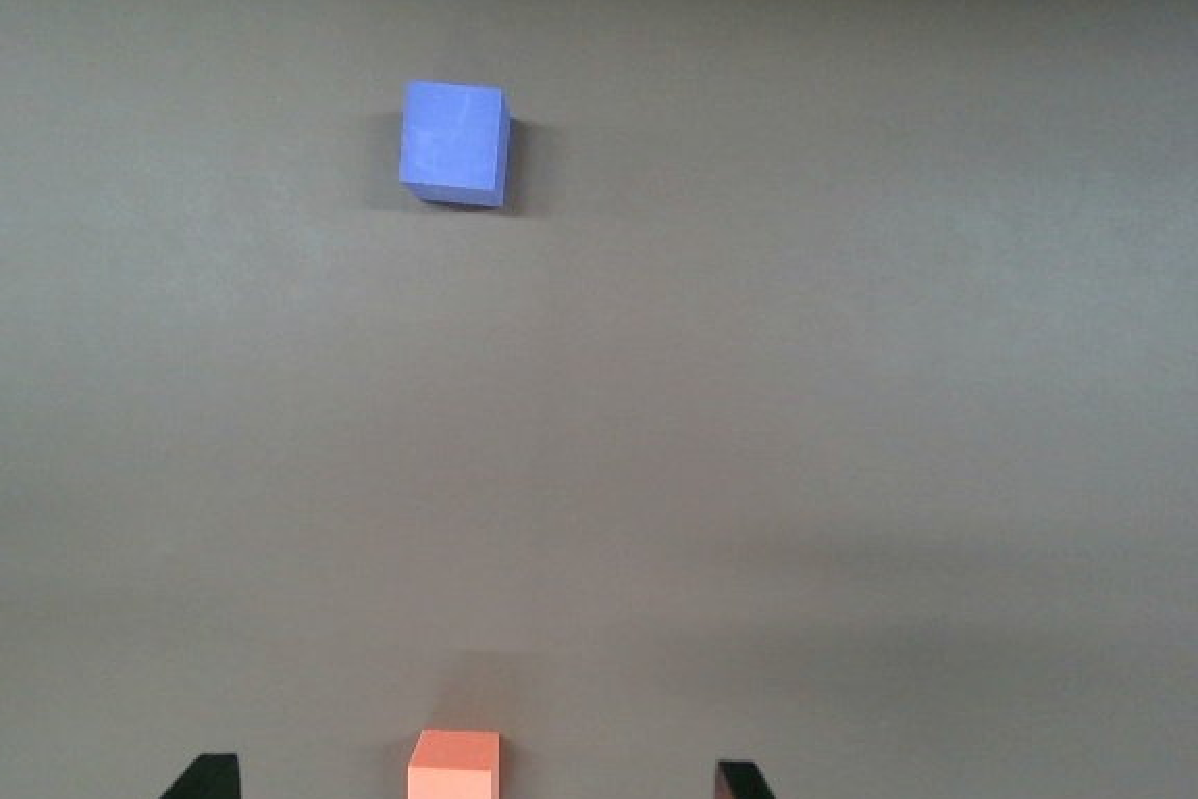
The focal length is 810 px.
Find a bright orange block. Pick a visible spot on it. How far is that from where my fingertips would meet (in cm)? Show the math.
Where the fingertips would meet: at (484, 774), depth ≈ 16.4 cm
Bright orange block: at (456, 764), depth ≈ 57.7 cm
Forward = object depth - fingertip depth = 57.7 - 16.4 = 41.3 cm
Right of the fingertips ≈ -4.7 cm
Down from the fingertips ≈ 14.3 cm
Distance = √(forward² + right² + down²) = √(41.3² + (-4.7)² + 14.3²) = 44.0 cm
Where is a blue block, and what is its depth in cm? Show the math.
Location: (456, 125)
Opposite edges: (450, 199), (459, 85)
Size in the image = √((459 - 450)² + (199 - 85)²) = 114 px
Real size ≈ 6.7 cm
Depth = focal length · real size / size in the image = 810 · 6.7 / 114 = 47.6 cm
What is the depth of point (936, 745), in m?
0.61
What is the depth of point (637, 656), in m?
0.61
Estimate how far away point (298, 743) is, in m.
0.63
